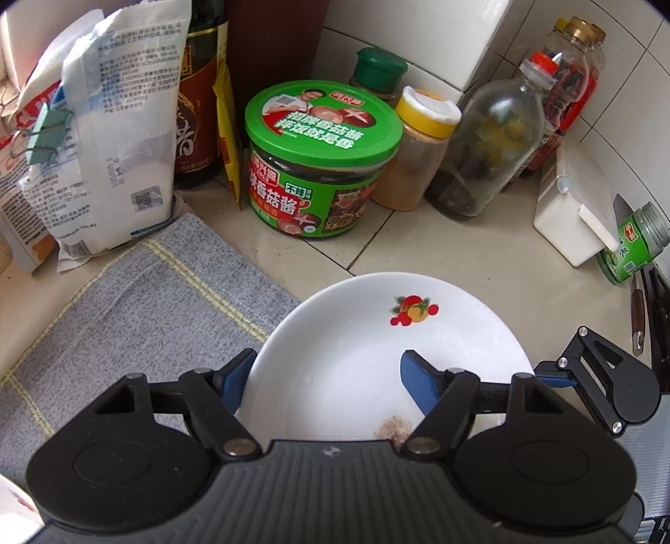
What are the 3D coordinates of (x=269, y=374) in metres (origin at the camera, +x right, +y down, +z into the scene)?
(-0.027, 0.040, 0.131)

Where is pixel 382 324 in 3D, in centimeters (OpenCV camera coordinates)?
(2.8, 2.3, 17.0)

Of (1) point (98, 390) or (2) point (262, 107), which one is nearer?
(1) point (98, 390)

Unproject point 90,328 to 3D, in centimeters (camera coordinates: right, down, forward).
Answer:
(-15.3, 2.9, 15.3)

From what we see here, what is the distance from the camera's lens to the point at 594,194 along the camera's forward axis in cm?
25.9

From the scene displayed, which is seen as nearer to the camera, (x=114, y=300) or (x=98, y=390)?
(x=98, y=390)

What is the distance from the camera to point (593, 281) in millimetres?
307

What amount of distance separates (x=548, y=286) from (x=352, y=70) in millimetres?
293

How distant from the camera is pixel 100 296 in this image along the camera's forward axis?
163mm

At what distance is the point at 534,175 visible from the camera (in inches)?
15.14

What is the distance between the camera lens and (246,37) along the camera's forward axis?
162 mm

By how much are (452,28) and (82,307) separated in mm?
339

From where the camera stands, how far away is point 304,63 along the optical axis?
0.734 feet

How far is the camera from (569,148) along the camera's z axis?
319 millimetres

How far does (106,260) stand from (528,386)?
0.248m

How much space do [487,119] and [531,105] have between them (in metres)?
0.039

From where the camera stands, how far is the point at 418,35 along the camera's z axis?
0.629ft

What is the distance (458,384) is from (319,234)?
0.510 ft

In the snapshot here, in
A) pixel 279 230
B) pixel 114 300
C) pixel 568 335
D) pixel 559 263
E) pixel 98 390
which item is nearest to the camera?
pixel 98 390

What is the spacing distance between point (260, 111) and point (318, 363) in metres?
0.155

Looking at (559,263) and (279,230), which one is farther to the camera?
(559,263)

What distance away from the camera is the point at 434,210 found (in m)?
0.277

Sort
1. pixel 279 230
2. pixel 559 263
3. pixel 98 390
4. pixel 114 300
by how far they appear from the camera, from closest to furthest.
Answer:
pixel 98 390 < pixel 114 300 < pixel 279 230 < pixel 559 263
